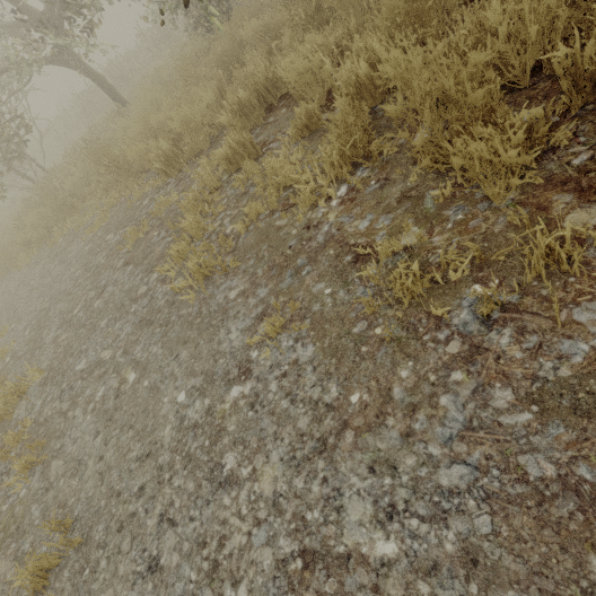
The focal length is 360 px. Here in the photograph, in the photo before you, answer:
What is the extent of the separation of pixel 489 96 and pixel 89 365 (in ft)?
11.9

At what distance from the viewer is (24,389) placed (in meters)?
3.83

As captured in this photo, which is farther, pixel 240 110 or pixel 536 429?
pixel 240 110

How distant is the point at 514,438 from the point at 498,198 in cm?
113

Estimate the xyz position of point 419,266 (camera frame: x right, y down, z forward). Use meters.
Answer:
(0.61, -0.15, 1.84)

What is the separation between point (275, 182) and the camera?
325 centimetres

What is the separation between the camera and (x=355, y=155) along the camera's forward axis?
2.77 meters

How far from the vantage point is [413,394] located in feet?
4.73

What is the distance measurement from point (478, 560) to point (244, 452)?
1067 millimetres

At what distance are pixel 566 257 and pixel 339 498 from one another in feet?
4.15

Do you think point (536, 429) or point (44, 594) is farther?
point (44, 594)

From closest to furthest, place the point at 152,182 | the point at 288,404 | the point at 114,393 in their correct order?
the point at 288,404 < the point at 114,393 < the point at 152,182

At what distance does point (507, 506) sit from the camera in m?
1.06

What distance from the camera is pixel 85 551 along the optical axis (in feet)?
6.28

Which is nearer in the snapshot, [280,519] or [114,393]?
[280,519]

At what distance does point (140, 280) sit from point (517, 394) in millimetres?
3644

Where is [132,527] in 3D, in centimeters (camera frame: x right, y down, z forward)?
(-88, 123, 183)

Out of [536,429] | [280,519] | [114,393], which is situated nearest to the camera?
[536,429]

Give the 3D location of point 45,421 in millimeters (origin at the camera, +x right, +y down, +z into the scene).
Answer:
(-2275, 1121, 3151)

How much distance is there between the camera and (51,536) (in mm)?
2150

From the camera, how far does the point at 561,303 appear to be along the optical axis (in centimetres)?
135

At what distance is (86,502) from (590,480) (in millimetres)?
2569

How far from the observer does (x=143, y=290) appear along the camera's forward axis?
3663 mm
